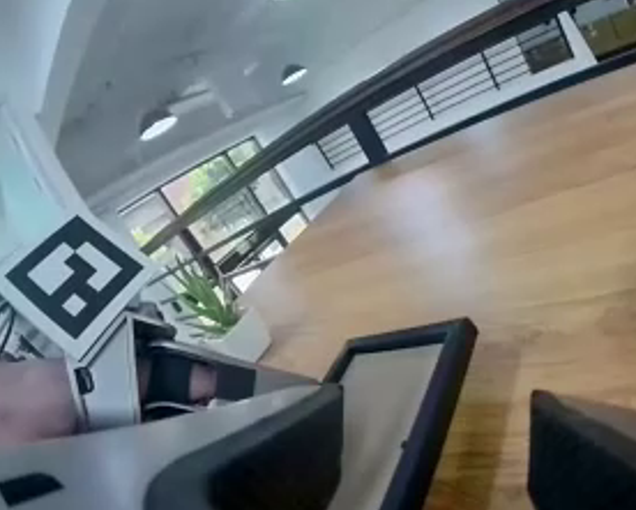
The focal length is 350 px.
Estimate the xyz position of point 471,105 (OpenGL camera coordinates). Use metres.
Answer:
(2.433, 2.516, -5.039)

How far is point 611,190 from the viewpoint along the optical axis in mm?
221

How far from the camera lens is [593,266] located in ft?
0.595

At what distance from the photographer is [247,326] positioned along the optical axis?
1.254 ft

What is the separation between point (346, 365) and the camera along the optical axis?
0.246 m

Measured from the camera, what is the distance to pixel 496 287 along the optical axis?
234mm

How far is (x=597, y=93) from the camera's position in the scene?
416mm

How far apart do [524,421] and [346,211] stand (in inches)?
22.70

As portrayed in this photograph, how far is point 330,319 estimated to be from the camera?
36.0 cm

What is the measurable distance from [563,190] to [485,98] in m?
5.751

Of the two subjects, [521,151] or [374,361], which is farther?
[521,151]

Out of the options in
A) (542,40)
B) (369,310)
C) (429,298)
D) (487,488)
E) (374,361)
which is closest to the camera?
(487,488)

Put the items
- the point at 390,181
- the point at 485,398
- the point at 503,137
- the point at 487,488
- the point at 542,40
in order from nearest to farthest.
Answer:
1. the point at 487,488
2. the point at 485,398
3. the point at 503,137
4. the point at 390,181
5. the point at 542,40

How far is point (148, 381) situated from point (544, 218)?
1.017 feet

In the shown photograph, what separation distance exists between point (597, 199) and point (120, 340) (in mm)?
342

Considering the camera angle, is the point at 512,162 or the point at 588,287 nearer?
the point at 588,287

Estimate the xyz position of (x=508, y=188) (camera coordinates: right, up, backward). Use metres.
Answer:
(0.213, 0.076, -0.349)

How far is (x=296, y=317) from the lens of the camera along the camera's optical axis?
416 millimetres

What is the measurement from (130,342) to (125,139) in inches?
217.83

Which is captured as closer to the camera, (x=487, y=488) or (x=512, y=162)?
(x=487, y=488)

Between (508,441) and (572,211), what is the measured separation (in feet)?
0.675

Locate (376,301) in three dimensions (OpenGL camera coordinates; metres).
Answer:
(0.055, -0.045, -0.332)

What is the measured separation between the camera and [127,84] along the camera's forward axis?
421.4 cm
